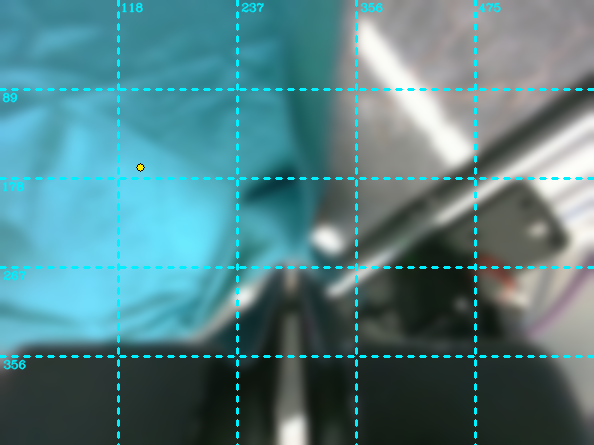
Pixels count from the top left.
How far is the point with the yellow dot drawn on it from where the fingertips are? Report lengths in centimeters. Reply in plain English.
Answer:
The point with the yellow dot drawn on it is located 18.3 cm from the end effector's fingertips.
